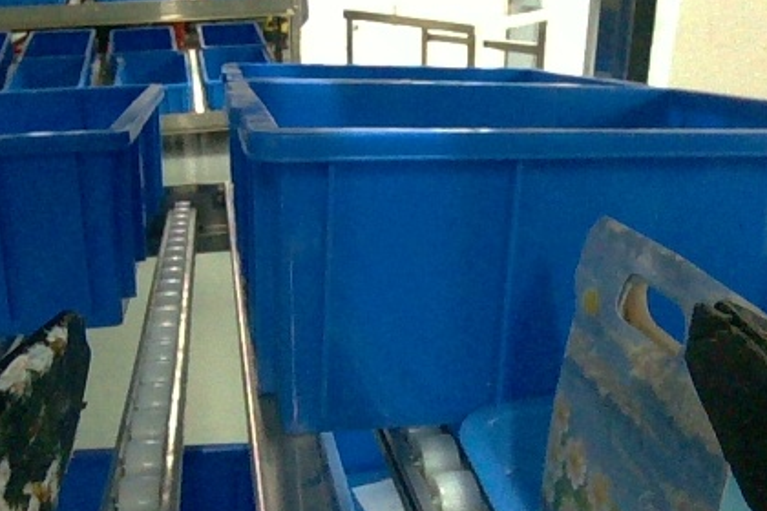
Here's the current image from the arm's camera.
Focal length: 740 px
Operator: How far is the flower gift bag beyond where the jaws currently end, along the gripper axis? Tell me briefly.
Robot: 3.9in in the pointing direction.
Operator: The flower gift bag sideways from the fingers: how far? Tell me briefly.
Robot: 4.0in to the right, roughly.
Operator: Going by the picture from the wrist, should the gripper shift up or shift down to point at the flower gift bag? Tell me briefly.
Robot: Down.
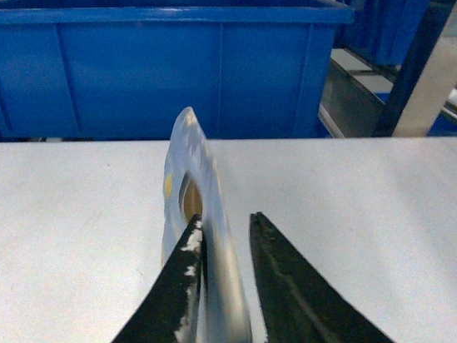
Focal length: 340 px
Operator: How far is the large blue crate at x=101, y=62 beyond where the jaws currently end, along the gripper axis? Tell me briefly.
Robot: 12.7in in the pointing direction.
Operator: The large blue crate at x=101, y=62 sideways from the fingers: how far? Tell me briefly.
Robot: 4.9in to the left, roughly.
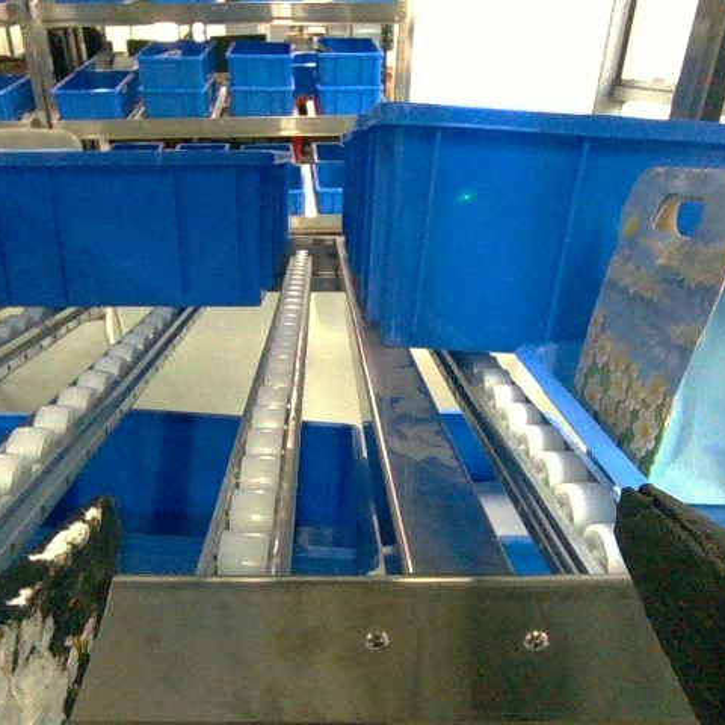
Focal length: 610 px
Operator: How far is the flower gift bag beyond where the jaws currently end, along the gripper axis? Tell me briefly.
Robot: 6.3in in the pointing direction.
Operator: The flower gift bag sideways from the fingers: how far? Tell me briefly.
Robot: 5.9in to the right, roughly.
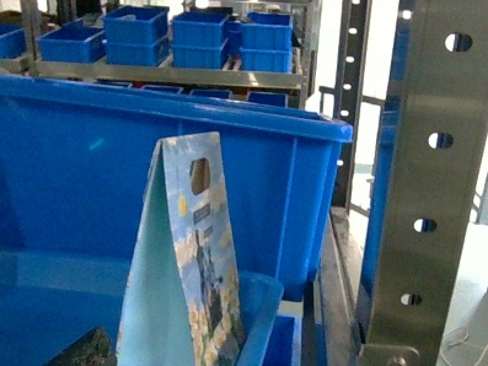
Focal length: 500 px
Operator: How far is the flower gift bag at x=182, y=330 beyond where the jaws currently end, along the gripper axis? Tell me briefly.
Robot: 4.8in in the pointing direction.
Operator: The flower gift bag at x=182, y=330 sideways from the fingers: how far? Tell me briefly.
Robot: 2.4in to the left, roughly.
